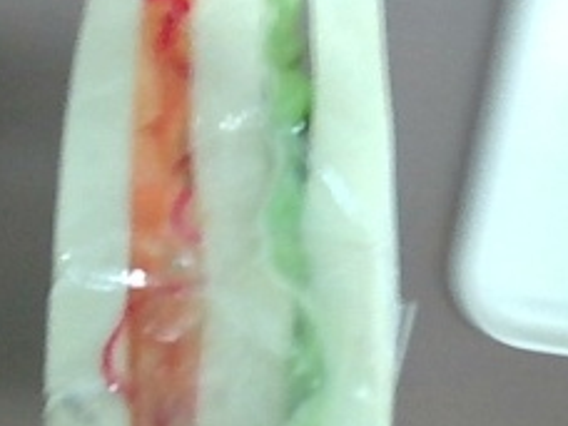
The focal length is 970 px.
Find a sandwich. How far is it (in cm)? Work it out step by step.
Location: (227, 342)
Edge pixels: (45, 340), (393, 344)
Size in the image = √((393 − 45)² + (344 − 340)²) = 348 px
Physical size ≈ 3.8 cm
Distance = focal length × physical size / size in the image = 970 × 3.8 / 348 = 10.6 cm
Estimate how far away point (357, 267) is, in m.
0.109
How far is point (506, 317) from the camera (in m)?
0.398
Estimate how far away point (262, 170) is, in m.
0.110
